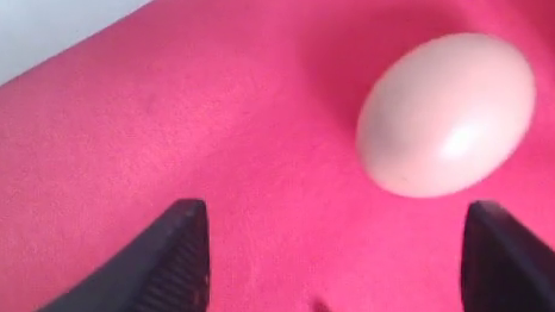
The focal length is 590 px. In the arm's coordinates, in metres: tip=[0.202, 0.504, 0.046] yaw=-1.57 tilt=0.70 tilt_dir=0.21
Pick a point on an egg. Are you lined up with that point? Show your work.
Egg: at (446, 114)
Where the gripper would land, going straight down: (370, 256)
Error right in the picture ≈ 0.024 m
Error up in the picture ≈ 0.037 m
Picture right, in the arm's axes = (cos(yaw), sin(yaw)) = (cos(-1.57), sin(-1.57)) = (0.001, -1.000)
Picture up, in the arm's axes = (-sin(yaw), cos(yaw)) = (1.000, 0.001)
Move = error right × picture right + error up × picture up = 0.024 × (0.001, -1.000) + 0.037 × (1.000, 0.001) = (0.037, -0.024) m
Goal = tip + move = (0.202, 0.504) + (0.037, -0.024) = (0.239, 0.480) m
Length of the move = √(0.037² + (-0.024)²) = 0.044 m
Lined up (within 0.02 m)? 0.044 ≥ 0.02, so no
